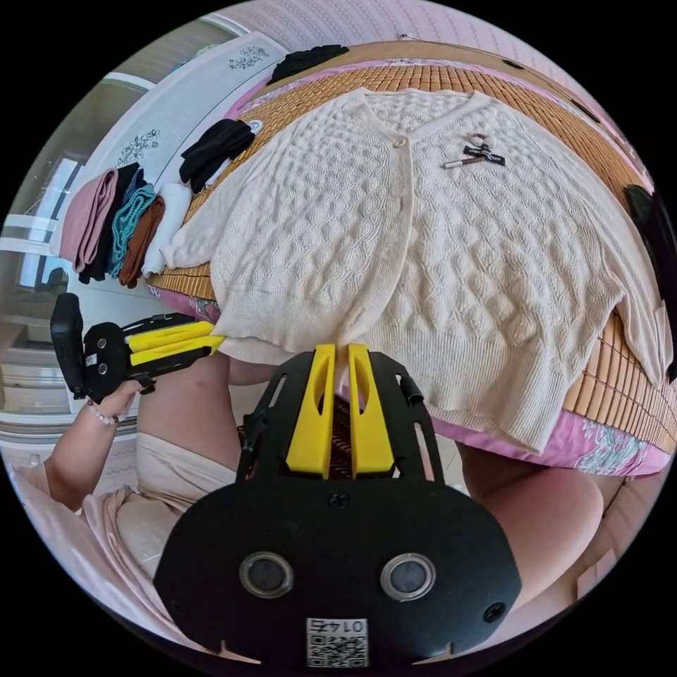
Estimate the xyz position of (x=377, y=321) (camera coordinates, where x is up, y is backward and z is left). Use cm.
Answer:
(2.0, -16.2, -3.3)

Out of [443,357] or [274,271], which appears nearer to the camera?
[443,357]

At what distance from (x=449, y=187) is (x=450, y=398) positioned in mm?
205

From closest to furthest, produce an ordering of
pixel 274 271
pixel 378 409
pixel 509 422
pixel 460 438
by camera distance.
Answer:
pixel 378 409, pixel 509 422, pixel 460 438, pixel 274 271

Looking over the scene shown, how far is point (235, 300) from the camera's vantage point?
22.0 cm

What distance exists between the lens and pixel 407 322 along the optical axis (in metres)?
0.15

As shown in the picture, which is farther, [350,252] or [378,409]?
[350,252]

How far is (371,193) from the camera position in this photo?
173 millimetres

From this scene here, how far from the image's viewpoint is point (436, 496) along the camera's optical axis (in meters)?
0.04

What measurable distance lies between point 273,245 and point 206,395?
257 millimetres

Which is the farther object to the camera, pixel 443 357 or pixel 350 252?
pixel 350 252

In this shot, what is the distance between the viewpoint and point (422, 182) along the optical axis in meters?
0.15

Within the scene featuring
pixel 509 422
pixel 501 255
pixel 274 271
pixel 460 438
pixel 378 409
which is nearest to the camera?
pixel 378 409

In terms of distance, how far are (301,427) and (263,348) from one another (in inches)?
6.81

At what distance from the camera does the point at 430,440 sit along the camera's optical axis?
0.212ft

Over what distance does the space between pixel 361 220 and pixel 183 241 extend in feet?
1.48

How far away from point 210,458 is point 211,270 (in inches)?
10.54

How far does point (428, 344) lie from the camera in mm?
149

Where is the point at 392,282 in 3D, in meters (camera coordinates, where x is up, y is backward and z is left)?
(0.052, -0.156, -0.045)

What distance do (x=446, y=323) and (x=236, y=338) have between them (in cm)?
22.6

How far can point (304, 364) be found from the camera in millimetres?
100

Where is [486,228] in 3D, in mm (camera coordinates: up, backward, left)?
(107, -132, -136)

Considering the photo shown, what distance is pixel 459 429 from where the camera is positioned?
16.0cm
